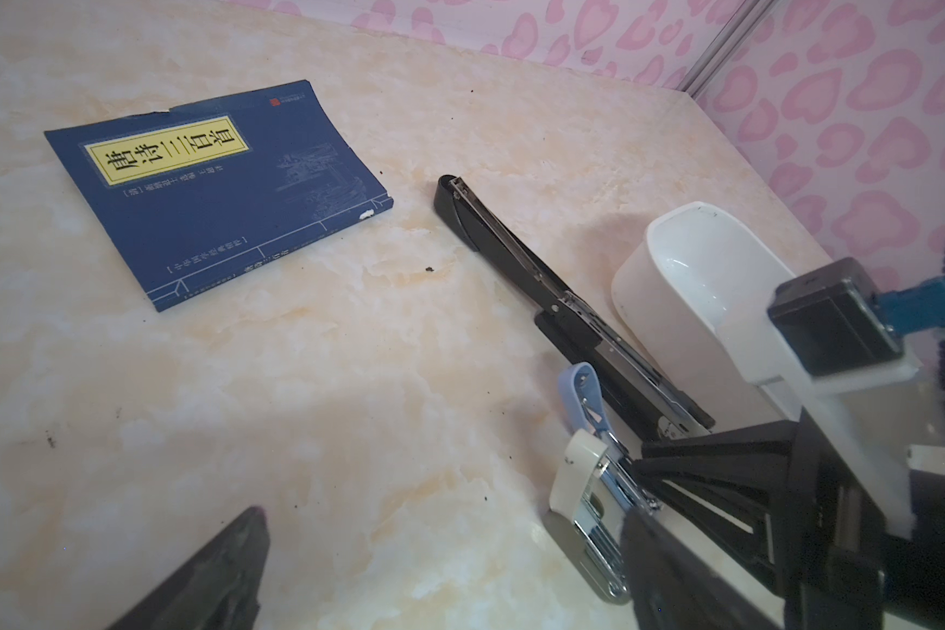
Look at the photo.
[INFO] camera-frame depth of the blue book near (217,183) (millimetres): 258
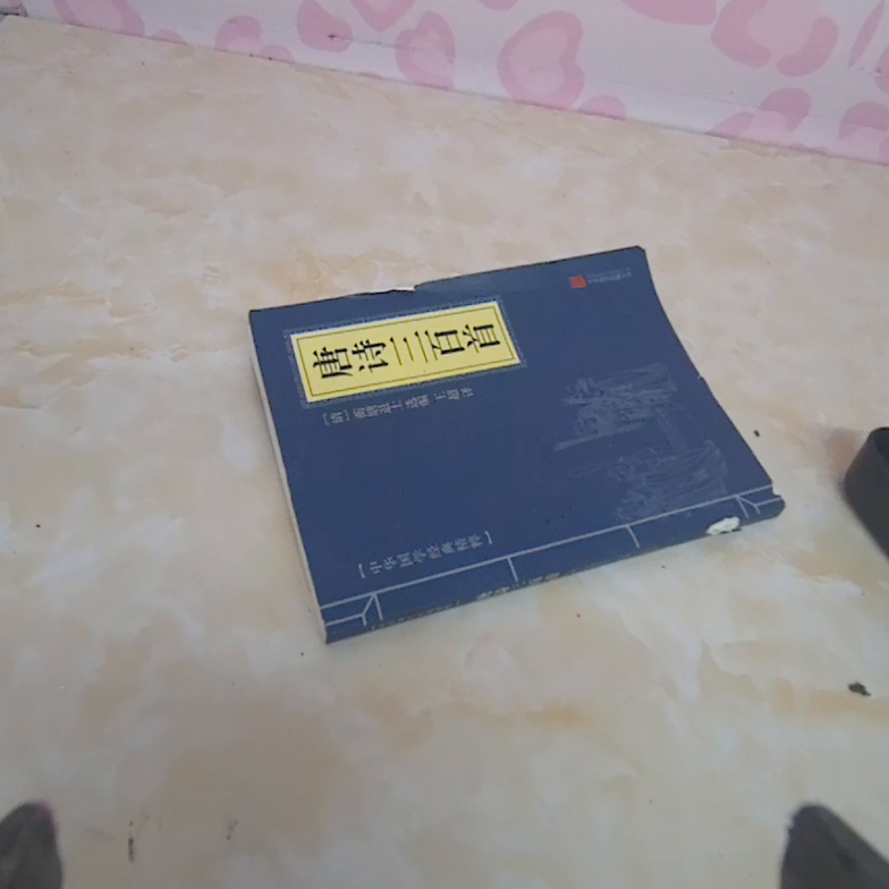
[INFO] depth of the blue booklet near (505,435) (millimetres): 296
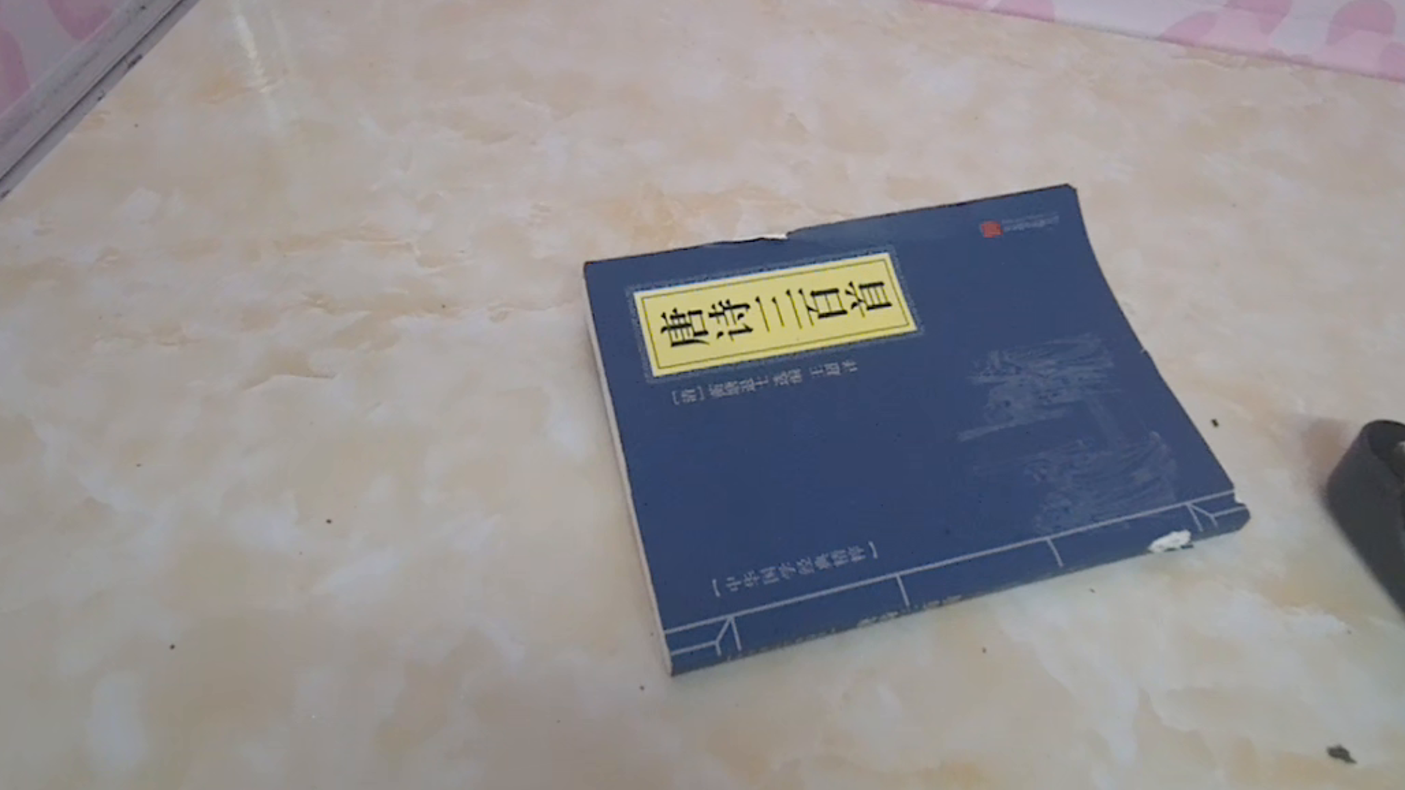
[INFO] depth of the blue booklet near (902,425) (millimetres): 288
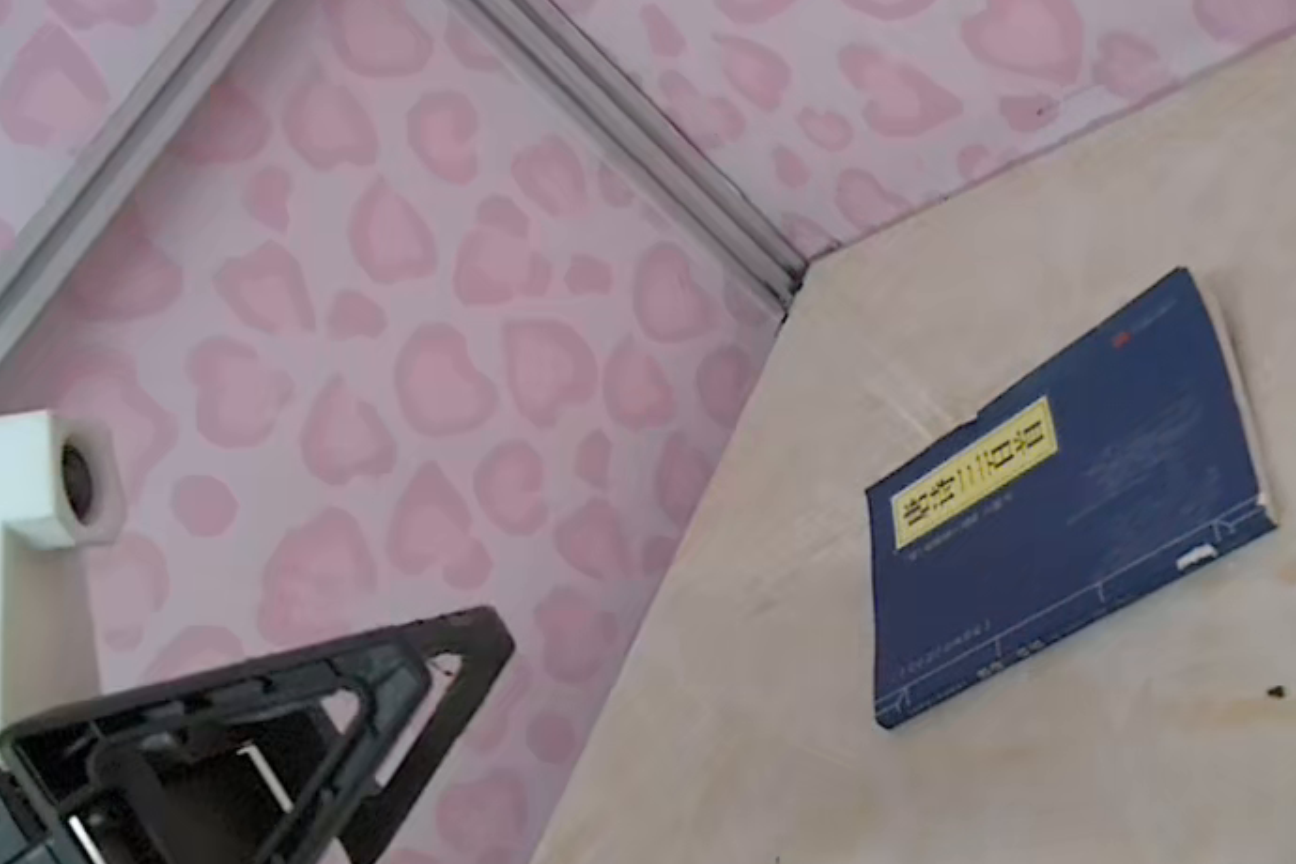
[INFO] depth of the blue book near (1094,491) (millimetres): 519
